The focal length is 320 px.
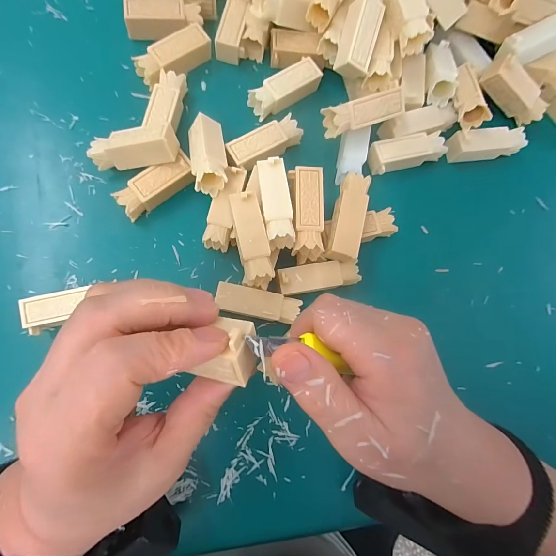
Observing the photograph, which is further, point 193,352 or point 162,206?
point 162,206

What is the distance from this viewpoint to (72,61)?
0.261 m

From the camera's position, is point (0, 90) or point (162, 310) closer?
point (162, 310)

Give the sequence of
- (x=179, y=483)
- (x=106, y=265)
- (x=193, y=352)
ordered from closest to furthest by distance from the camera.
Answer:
(x=193, y=352) → (x=179, y=483) → (x=106, y=265)

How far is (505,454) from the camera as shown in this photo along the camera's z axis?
17.2cm

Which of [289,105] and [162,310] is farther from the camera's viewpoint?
[289,105]

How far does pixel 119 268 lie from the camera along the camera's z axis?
23.6 centimetres

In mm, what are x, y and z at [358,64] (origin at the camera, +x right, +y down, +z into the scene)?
(60, -159, 249)

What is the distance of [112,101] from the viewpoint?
0.261 meters

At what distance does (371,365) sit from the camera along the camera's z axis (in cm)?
13.7

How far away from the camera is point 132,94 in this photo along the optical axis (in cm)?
26.5

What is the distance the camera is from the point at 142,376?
0.322 feet

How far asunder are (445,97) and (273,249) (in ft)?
0.650

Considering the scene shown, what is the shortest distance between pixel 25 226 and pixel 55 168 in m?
0.050

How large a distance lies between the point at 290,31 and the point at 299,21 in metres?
0.013

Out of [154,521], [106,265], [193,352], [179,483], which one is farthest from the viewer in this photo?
[106,265]

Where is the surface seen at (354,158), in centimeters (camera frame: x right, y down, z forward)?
(6.0, -9.5, 26.2)

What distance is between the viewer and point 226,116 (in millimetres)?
276

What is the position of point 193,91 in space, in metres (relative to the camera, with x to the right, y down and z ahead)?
(-0.072, -0.155, 0.273)

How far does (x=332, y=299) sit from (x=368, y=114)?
6.61 inches

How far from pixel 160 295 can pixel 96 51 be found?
0.267 meters

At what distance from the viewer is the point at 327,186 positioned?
27.9 centimetres

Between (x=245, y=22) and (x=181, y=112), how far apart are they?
3.55 inches
